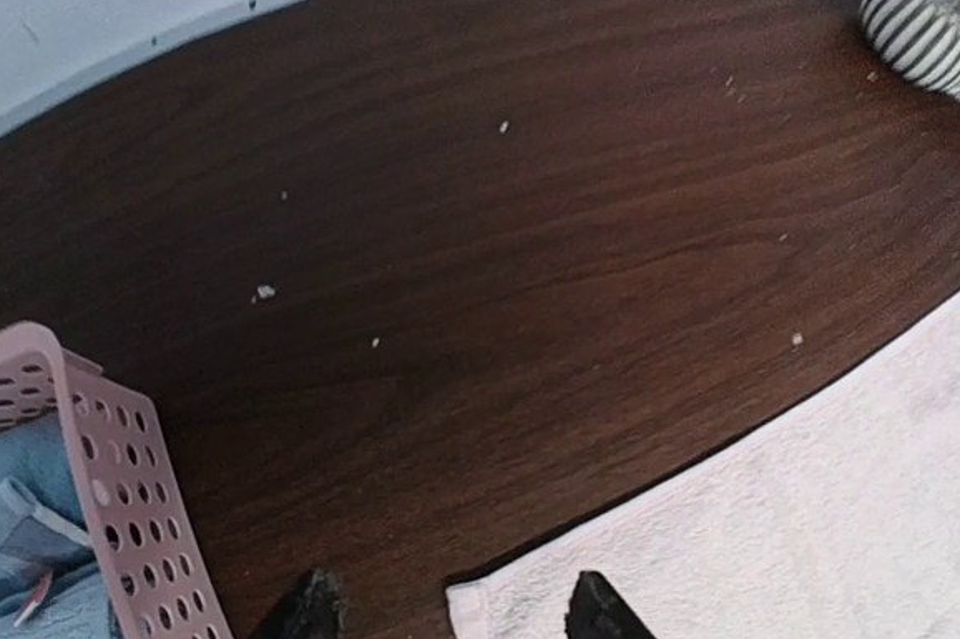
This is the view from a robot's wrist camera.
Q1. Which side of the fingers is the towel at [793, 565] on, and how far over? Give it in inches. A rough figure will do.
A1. 6 inches right

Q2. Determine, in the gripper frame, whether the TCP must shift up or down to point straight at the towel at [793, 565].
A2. down

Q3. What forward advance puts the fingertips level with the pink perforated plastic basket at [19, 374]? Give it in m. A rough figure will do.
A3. 0.07 metres

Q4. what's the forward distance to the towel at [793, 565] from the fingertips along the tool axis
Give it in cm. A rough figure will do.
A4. 8 centimetres

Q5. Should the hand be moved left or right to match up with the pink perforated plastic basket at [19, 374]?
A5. left

